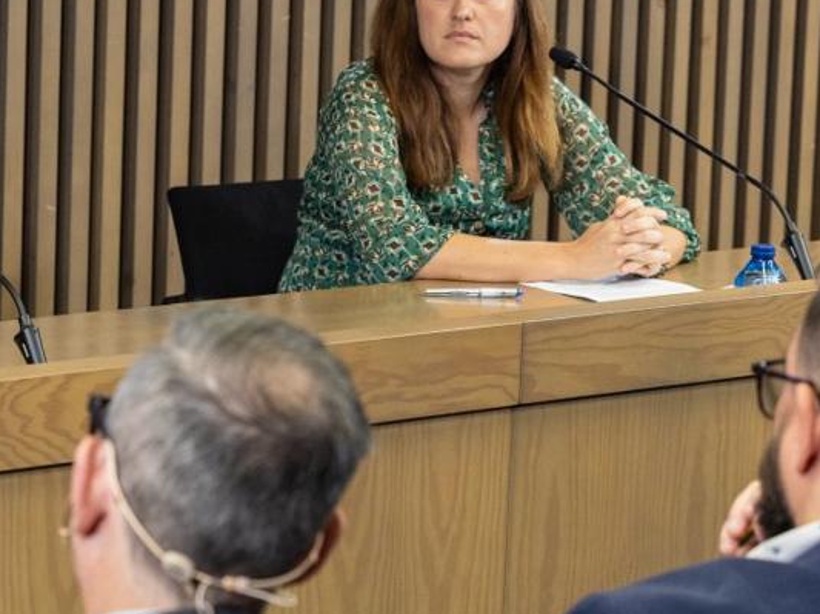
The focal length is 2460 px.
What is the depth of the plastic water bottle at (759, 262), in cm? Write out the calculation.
Endpoints: (732, 280), (785, 280)
Real span: about 8.5 cm
Apparent span = 785 - 732 = 53 px
Distance = focal length * real span / apparent span = 2460 * 8.5 / 53 = 394.5 cm
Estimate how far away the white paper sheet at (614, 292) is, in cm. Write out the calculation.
Endpoints: (543, 292), (695, 286)
Real span: about 23.2 cm
Apparent span = sqrt((695 - 543)^2 + (292 - 286)^2) = 152 px
Distance = focal length * real span / apparent span = 2460 * 23.2 / 152 = 375.5 cm
